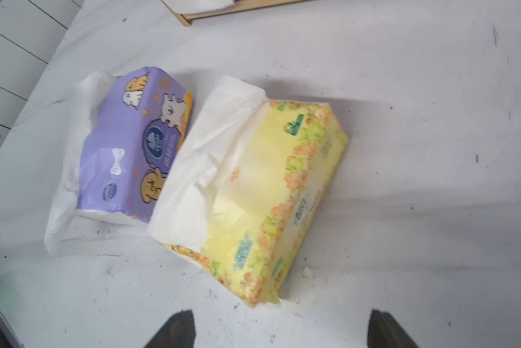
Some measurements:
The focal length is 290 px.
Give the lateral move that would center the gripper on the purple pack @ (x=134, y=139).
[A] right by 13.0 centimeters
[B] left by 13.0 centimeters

[B] left by 13.0 centimeters

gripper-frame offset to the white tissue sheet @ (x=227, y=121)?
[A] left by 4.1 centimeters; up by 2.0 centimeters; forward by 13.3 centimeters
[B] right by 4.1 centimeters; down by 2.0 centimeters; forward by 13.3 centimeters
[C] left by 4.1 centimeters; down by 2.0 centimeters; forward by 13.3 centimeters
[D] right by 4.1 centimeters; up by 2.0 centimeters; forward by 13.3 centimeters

[A] left by 4.1 centimeters; up by 2.0 centimeters; forward by 13.3 centimeters

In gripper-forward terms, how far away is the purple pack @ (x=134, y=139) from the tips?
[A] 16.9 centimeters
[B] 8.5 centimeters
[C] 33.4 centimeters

[A] 16.9 centimeters

